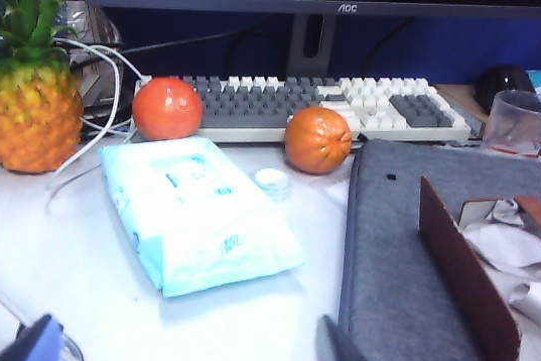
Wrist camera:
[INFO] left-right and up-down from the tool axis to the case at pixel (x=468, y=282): 6.6 inches right and 6.0 inches down
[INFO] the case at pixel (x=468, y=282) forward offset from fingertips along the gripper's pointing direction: 6.2 inches
